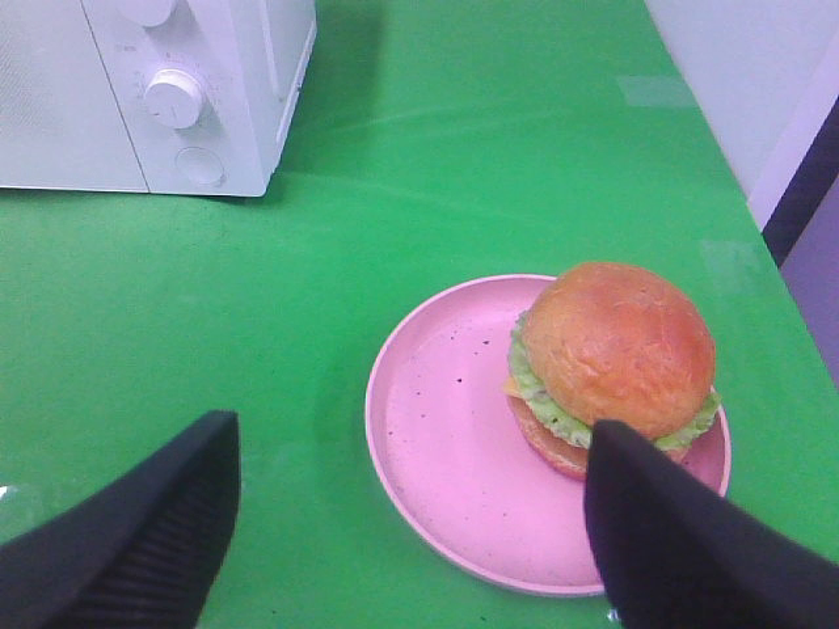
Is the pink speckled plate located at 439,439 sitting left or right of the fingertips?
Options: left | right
right

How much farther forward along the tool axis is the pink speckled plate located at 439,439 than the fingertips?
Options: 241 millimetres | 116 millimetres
241 millimetres

